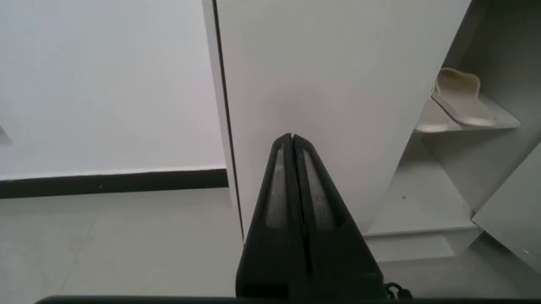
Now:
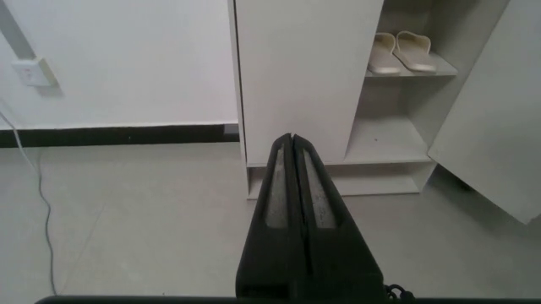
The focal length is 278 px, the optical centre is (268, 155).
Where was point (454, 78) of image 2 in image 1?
[513, 130]
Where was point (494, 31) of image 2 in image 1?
out of view
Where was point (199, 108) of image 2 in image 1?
[184, 153]
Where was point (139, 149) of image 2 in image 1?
[112, 199]
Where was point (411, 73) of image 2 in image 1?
[459, 127]
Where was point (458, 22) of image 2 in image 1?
[523, 58]
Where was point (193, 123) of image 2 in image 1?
[178, 169]
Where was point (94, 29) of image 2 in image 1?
[41, 66]
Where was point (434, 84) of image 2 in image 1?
[481, 132]
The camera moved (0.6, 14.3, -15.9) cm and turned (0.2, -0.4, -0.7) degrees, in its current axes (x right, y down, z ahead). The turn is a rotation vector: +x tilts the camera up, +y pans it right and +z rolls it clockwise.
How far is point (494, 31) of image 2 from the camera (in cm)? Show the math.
Same point in image 1: out of view, so can't triangulate
Depth by eye ≈ 50.9 cm
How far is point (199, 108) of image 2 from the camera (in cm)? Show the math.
Same point in image 1: (184, 153)
Lens distortion: small
Corrected for the turn = (184, 153) rotated by (-0.2, 0.4, 0.7) degrees = (186, 153)
Shift in y = 153 - 108 = 45 px
Pixels from centre = 153 - 155 = -2 px
Depth = (focal length · move down - pixels from centre · move ahead) / shift = (278 · 14.3 - (-2) · (-15.9)) / 45 = (3975.4 - 31.8) / 45 = 3943.6 / 45 = 87.6 cm
